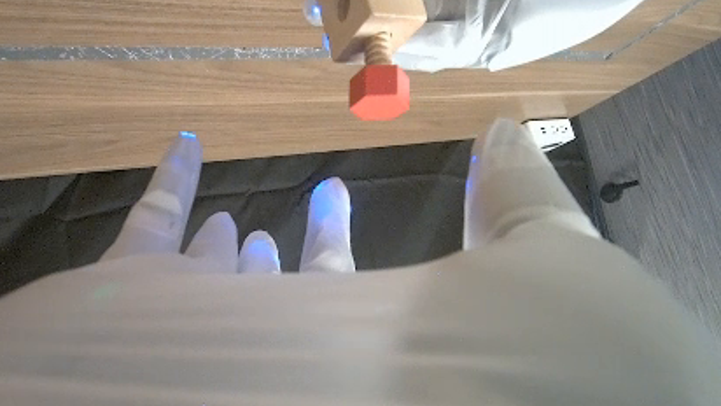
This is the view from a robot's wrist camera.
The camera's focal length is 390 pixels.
Query: In this photo, does the red-headed screw seen at 377,88 lie less than 36 centimeters from the point the shot was taken from? Write 1 for yes and 0 for no.
Result: 1
Query: In this photo, does the spot at 298,135 lie less than 80 centimeters from the point the shot was taken from? Write 1 for yes and 0 for no.
Result: 1
Query: In this photo, does the spot at 109,23 lie less than 16 centimeters from the point the shot was taken from? Write 1 for yes and 0 for no.
Result: 0
